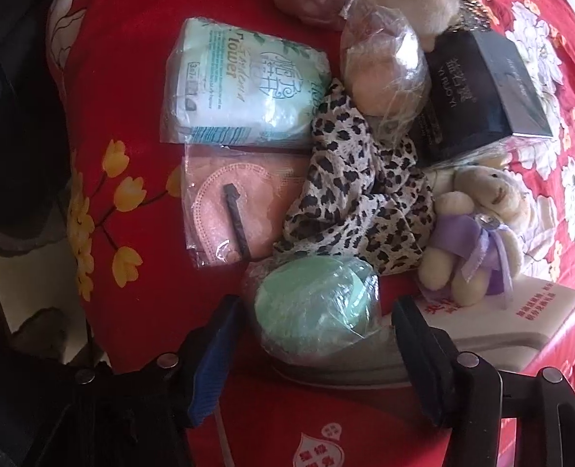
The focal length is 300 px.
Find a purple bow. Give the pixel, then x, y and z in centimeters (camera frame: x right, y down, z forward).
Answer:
(468, 225), at (9.2, -0.4, 13.5)

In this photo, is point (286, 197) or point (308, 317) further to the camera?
point (286, 197)

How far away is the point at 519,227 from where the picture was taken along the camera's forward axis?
142mm

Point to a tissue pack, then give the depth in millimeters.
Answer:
(243, 83), 109 millimeters

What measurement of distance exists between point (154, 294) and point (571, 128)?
0.468 m

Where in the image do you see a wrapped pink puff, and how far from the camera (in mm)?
(385, 68), 103 mm

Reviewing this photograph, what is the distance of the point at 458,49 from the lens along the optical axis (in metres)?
0.116

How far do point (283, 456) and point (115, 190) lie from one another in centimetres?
12.8

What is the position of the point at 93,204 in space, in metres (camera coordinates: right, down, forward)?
(-0.095, -0.013, 0.125)

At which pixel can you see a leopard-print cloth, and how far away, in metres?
(361, 190), 0.122 metres

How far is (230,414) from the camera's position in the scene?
0.105 meters

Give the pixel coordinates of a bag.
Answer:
(239,200)

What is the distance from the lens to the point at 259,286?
108 mm

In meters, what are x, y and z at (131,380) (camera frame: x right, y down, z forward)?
(-0.045, 0.041, 0.069)

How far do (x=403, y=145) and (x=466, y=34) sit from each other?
7.3cm

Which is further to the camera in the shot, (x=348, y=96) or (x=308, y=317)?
(x=348, y=96)

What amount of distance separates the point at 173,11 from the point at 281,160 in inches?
4.25

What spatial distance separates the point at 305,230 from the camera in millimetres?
115

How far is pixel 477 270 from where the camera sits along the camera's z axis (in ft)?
0.409

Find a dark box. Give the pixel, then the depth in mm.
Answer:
(488, 93), 111 mm

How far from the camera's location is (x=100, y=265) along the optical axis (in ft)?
0.420

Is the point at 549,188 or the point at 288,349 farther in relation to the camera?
the point at 549,188

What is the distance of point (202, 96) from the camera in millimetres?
102
